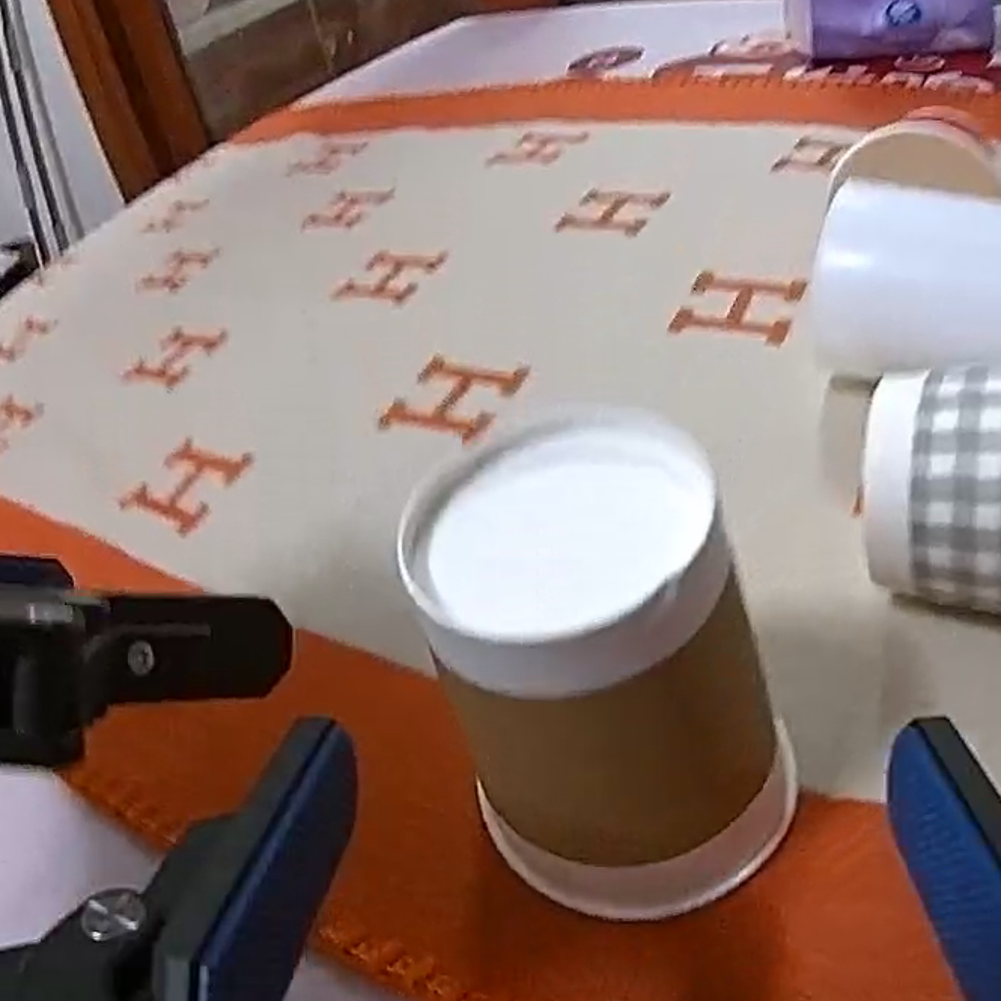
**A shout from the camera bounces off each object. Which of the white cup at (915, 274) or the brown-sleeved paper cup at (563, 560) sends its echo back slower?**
the white cup

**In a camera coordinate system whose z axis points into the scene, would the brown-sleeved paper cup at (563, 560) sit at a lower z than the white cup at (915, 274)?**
yes

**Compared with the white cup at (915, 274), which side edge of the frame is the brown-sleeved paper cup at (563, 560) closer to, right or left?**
left

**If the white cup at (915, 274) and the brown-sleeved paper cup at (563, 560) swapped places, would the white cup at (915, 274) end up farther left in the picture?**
yes

